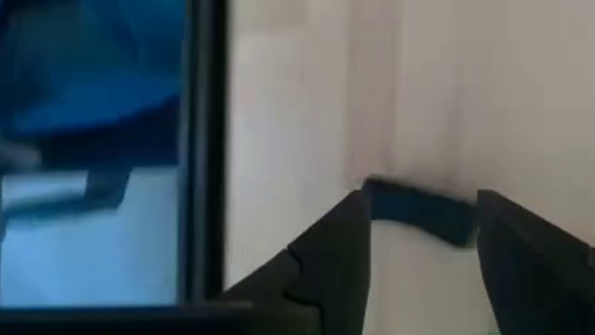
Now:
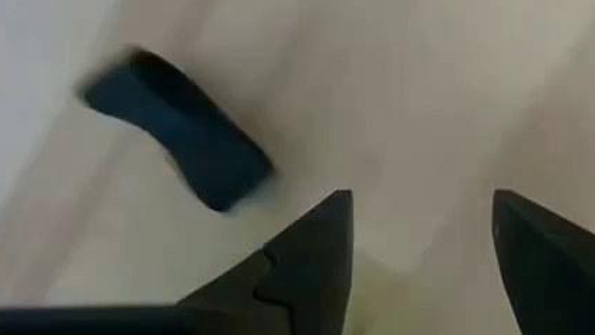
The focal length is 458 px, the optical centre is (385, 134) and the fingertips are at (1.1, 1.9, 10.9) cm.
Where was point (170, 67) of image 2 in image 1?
[386, 179]
